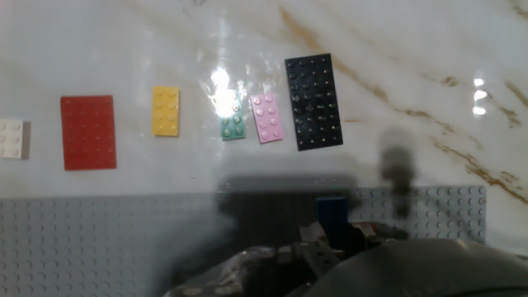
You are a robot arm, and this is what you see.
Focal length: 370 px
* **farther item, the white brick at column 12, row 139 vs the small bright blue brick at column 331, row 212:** the white brick
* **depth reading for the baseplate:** 24.4 centimeters
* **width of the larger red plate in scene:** 3.2 centimeters
